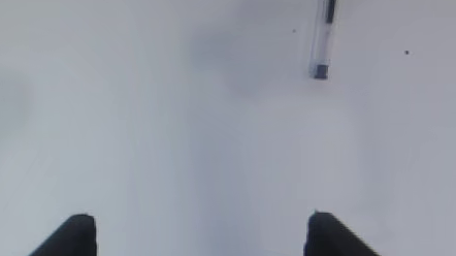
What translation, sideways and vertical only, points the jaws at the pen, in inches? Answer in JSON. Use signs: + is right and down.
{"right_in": 3.2, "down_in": -0.2}
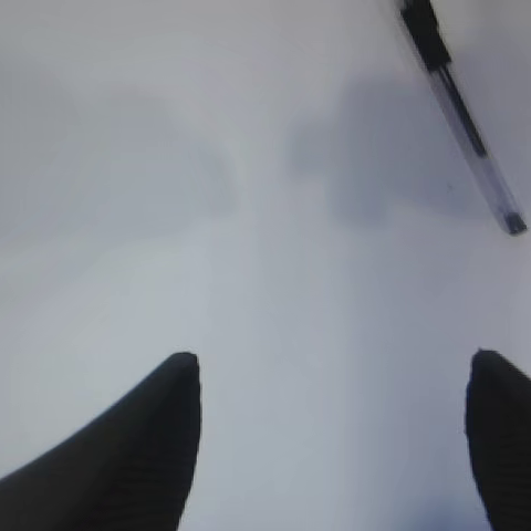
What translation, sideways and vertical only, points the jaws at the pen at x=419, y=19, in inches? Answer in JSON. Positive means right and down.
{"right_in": 1.5, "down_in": -3.1}
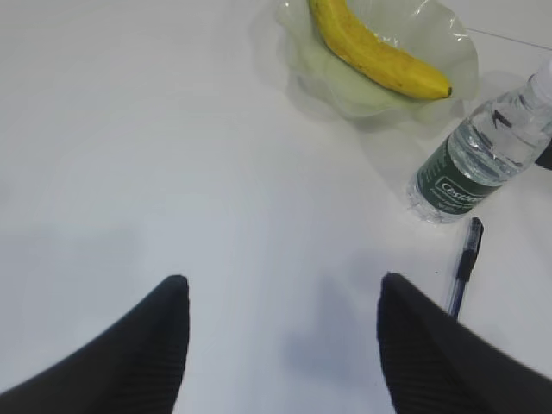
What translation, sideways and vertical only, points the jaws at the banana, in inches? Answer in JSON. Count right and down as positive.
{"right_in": 4.6, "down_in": -1.4}
